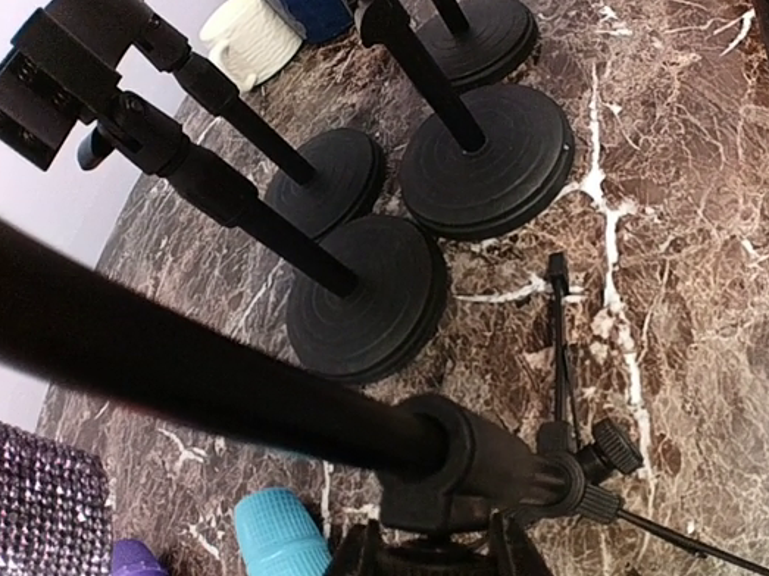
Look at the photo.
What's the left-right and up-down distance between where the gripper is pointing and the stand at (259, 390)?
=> You'd go 1.8 cm left and 5.8 cm up.
